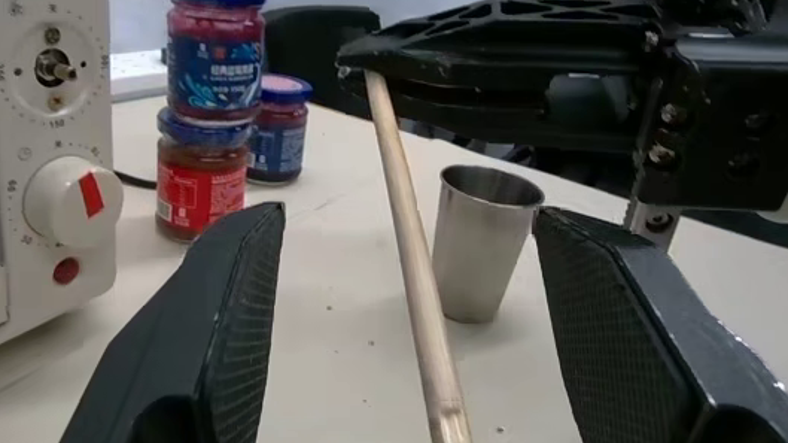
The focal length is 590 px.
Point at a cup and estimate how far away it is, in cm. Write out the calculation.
Location: (481, 240)
Edges: (478, 323), (493, 168)
Size in pixels = √((493 - 478)² + (323 - 168)²) = 156 px
Physical size ≈ 9.7 cm
Depth = focal length · physical size / size in pixels = 590 · 9.7 / 156 = 36.7 cm
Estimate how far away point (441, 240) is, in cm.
35.8
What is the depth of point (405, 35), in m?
0.146
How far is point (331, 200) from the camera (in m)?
0.497
